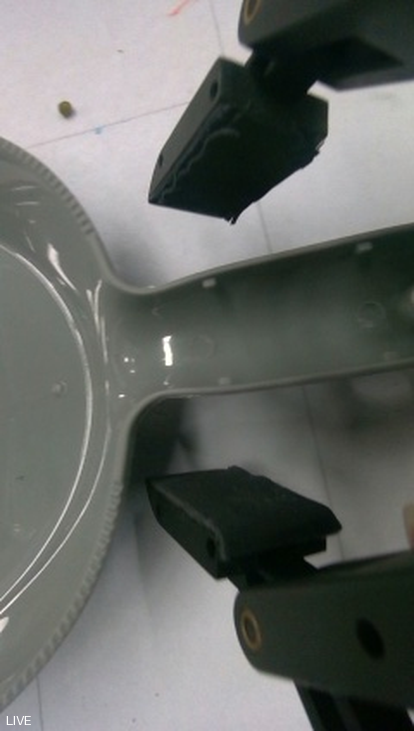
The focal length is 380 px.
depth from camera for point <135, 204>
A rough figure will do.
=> about 0.13 m
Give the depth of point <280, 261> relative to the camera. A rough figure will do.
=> about 0.09 m
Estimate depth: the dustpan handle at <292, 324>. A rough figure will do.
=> about 0.09 m
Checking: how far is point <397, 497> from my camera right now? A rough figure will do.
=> about 0.10 m
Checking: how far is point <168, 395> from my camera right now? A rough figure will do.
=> about 0.09 m
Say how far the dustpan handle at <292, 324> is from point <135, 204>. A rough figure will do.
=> about 0.08 m
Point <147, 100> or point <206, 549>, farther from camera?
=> point <147, 100>
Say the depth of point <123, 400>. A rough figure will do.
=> about 0.10 m
